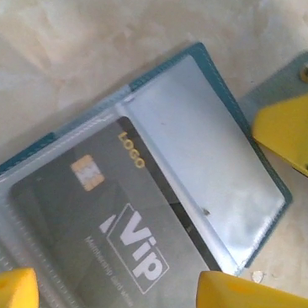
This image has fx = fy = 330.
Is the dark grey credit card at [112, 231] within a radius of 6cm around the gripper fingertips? Yes
